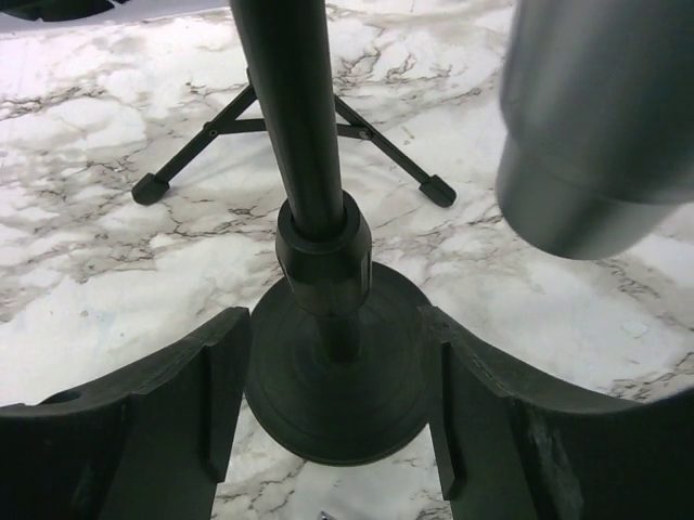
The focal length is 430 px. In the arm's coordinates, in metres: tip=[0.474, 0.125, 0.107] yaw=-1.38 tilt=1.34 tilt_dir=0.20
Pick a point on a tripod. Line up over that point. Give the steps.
Tripod: pixel (148, 192)
Where the gripper would land: (332, 318)
Error right in the picture ≈ -0.123 m
Error up in the picture ≈ 0.110 m
Picture right, in the arm's axes = (cos(yaw), sin(yaw)) = (cos(-1.38), sin(-1.38)) = (0.190, -0.982)
Picture up, in the arm's axes = (-sin(yaw), cos(yaw)) = (0.982, 0.190)
Move = error right * picture right + error up * picture up = -0.123 * (0.190, -0.982) + 0.110 * (0.982, 0.190) = (0.085, 0.142) m
Goal = tip + move = (0.474, 0.125) + (0.085, 0.142) = (0.559, 0.267) m
Distance to move = sqrt(0.085^2 + 0.142^2) = 0.165 m
Lined up before moving (within 0.02 m)? 0.165 >= 0.02, so no
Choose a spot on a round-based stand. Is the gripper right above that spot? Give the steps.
Round-based stand: pixel (348, 414)
Where the gripper would land: (332, 318)
Error right in the picture ≈ 0.002 m
Error up in the picture ≈ -0.023 m
Picture right, in the arm's axes = (cos(yaw), sin(yaw)) = (cos(-1.38), sin(-1.38)) = (0.190, -0.982)
Picture up, in the arm's axes = (-sin(yaw), cos(yaw)) = (0.982, 0.190)
Move = error right * picture right + error up * picture up = 0.002 * (0.190, -0.982) + (-0.023) * (0.982, 0.190) = (-0.022, -0.006) m
Goal = tip + move = (0.474, 0.125) + (-0.022, -0.006) = (0.452, 0.119) m
Distance to move = sqrt((-0.022)^2 + (-0.006)^2) = 0.023 m
Lined up (within 0.02 m)? 0.023 >= 0.02, so no
